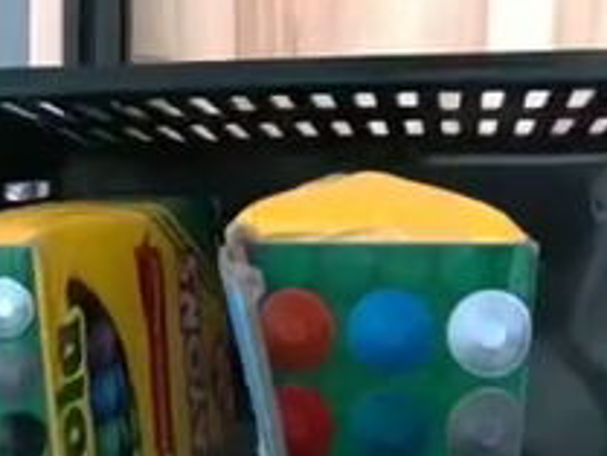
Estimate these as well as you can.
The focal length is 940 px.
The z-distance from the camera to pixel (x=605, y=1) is 0.336 m.
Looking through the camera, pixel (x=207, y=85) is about 0.161 m away.
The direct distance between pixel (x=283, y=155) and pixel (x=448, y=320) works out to 0.129 m.
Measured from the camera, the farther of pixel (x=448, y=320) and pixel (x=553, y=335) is pixel (x=553, y=335).
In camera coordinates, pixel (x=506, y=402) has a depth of 0.077 m.
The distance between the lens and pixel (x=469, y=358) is 0.076 m.
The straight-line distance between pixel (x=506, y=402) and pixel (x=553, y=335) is 0.133 m.
